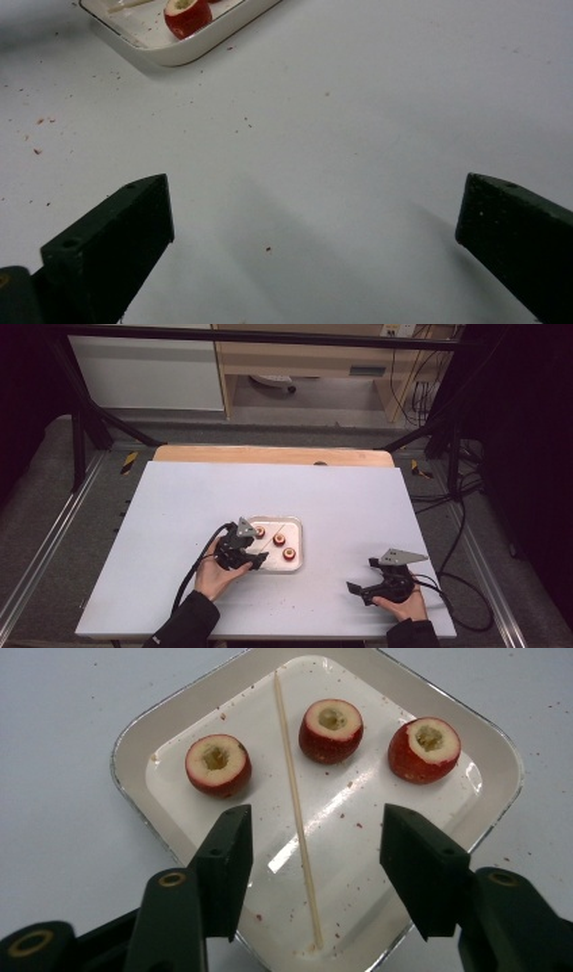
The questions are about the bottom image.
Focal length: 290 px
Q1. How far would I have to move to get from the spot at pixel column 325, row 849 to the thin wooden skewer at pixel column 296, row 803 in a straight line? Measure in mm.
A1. Approximately 26 mm.

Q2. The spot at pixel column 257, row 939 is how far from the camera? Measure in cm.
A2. Approximately 10.9 cm.

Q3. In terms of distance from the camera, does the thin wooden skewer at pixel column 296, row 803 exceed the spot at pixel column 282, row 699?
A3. No.

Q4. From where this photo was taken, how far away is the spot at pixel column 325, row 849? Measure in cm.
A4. Approximately 13.2 cm.

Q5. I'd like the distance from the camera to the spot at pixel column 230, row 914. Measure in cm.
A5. Approximately 6.8 cm.

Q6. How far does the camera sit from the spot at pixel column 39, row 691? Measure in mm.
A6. Approximately 174 mm.

